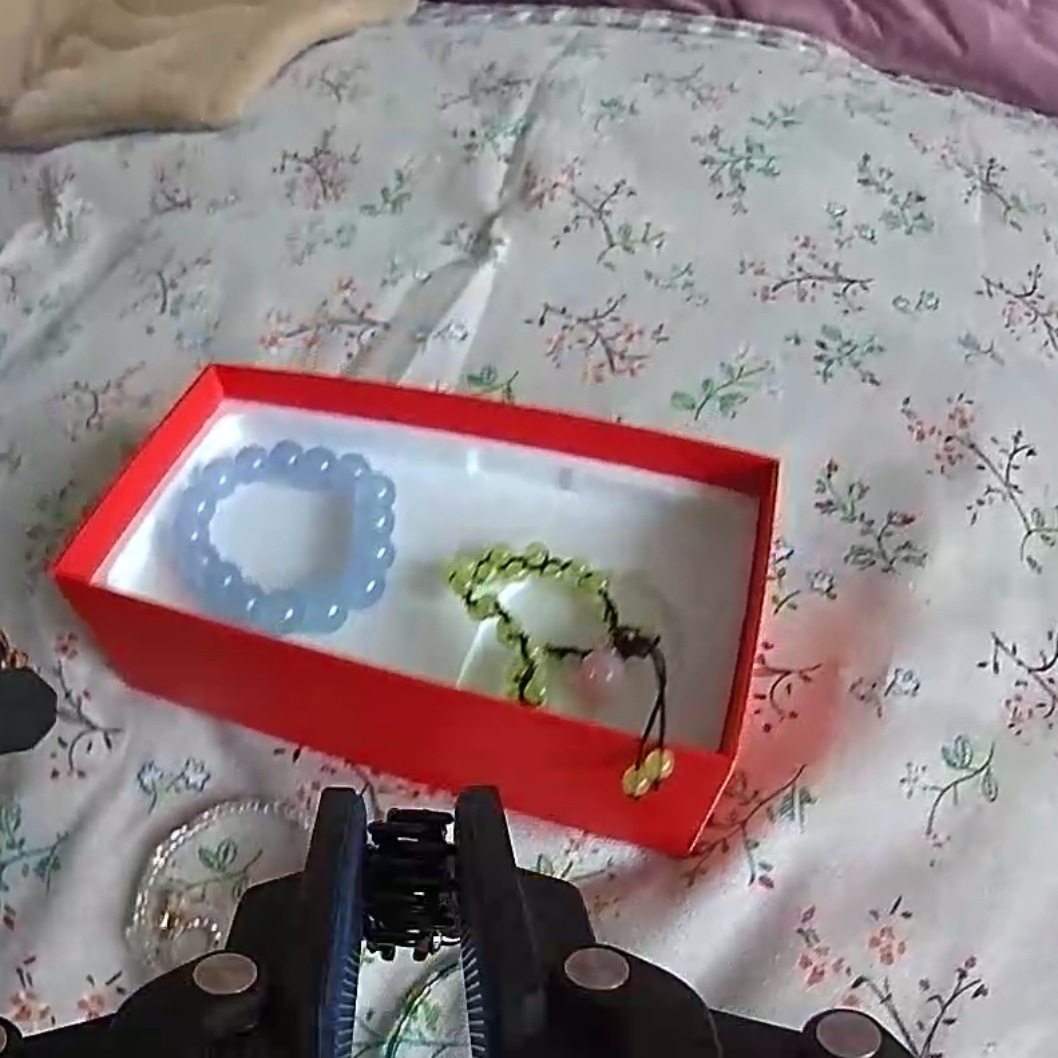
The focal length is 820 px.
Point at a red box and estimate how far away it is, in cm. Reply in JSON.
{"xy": [554, 765], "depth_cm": 18.2}
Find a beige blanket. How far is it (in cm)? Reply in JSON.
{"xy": [26, 4], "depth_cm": 55.0}
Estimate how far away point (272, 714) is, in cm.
22.2
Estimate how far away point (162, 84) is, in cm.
46.4
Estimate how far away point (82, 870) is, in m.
0.218
